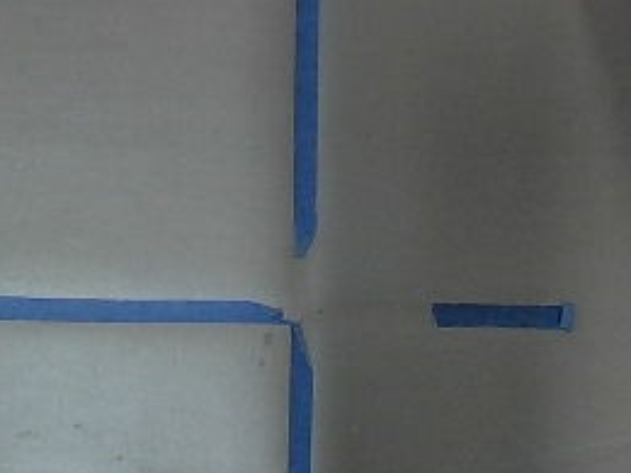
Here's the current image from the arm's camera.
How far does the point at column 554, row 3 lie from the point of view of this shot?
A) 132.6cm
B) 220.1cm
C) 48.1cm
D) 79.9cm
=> C)
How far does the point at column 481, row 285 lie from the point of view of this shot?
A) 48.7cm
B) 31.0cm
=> A)
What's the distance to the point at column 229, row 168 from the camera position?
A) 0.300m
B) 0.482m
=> B)
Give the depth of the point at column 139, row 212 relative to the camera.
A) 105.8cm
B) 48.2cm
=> B)
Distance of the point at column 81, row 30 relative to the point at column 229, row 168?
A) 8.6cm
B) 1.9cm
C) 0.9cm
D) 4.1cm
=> A)
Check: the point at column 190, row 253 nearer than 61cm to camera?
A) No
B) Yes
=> B)
